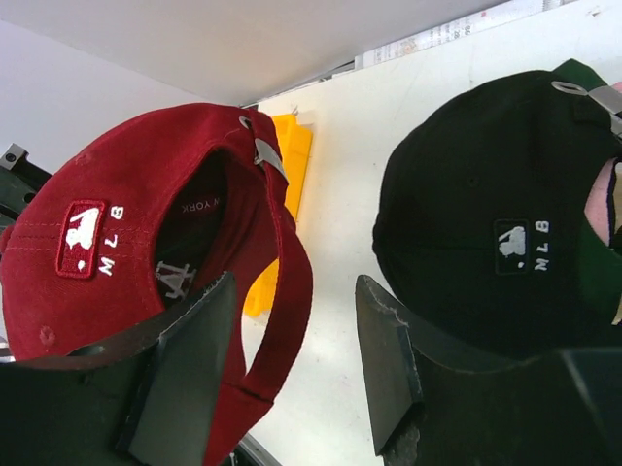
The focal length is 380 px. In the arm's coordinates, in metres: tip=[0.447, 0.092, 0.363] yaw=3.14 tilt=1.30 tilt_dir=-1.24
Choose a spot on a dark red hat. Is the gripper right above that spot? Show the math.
Dark red hat: at (169, 203)
Where the gripper would land: (295, 281)
Gap right in the picture ≈ -0.021 m
Gap up in the picture ≈ 0.027 m
Picture right, in the arm's axes = (cos(yaw), sin(yaw)) = (cos(3.14), sin(3.14)) = (-1.000, 0.002)
Picture up, in the arm's axes = (-sin(yaw), cos(yaw)) = (-0.002, -1.000)
Move = gap right × picture right + gap up × picture up = -0.021 × (-1.000, 0.002) + 0.027 × (-0.002, -1.000) = (0.021, -0.027) m
New position = tip + move = (0.447, 0.092) + (0.021, -0.027) = (0.468, 0.065) m
Length of the move = √(0.021² + (-0.027)²) = 0.034 m
Lined up (within 0.02 m)? 0.034 ≥ 0.02, so no
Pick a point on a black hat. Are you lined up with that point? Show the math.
Black hat: at (489, 249)
Where the gripper would land: (295, 281)
Gap right in the picture ≈ 0.031 m
Gap up in the picture ≈ 0.024 m
Picture right, in the arm's axes = (cos(yaw), sin(yaw)) = (cos(3.14), sin(3.14)) = (-1.000, 0.002)
Picture up, in the arm's axes = (-sin(yaw), cos(yaw)) = (-0.002, -1.000)
Move = gap right × picture right + gap up × picture up = 0.031 × (-1.000, 0.002) + 0.024 × (-0.002, -1.000) = (-0.031, -0.024) m
New position = tip + move = (0.447, 0.092) + (-0.031, -0.024) = (0.416, 0.068) m
Length of the move = √((-0.031)² + (-0.024)²) = 0.039 m
Lined up (within 0.02 m)? 0.039 ≥ 0.02, so no
